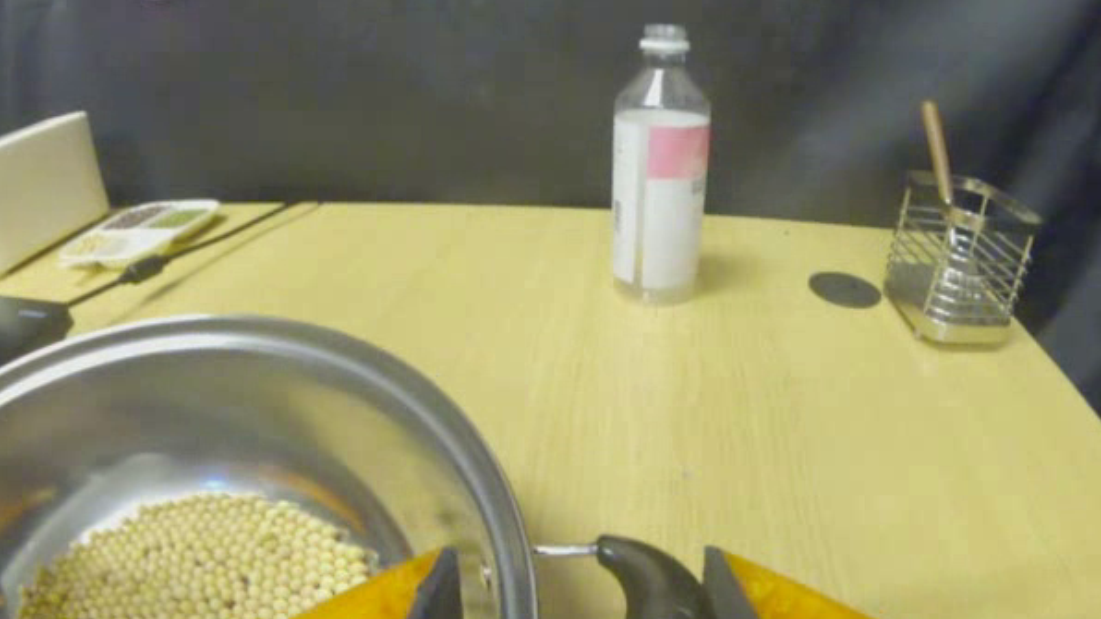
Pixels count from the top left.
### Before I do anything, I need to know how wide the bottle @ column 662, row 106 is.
5.7 cm

